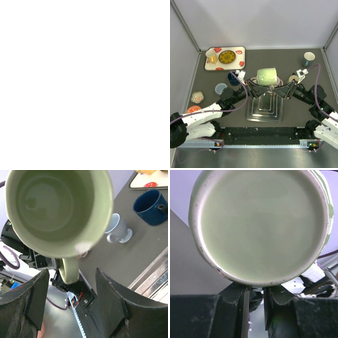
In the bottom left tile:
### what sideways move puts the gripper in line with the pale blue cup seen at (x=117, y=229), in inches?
right: 6.1

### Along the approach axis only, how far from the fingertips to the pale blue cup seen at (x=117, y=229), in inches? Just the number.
11.9

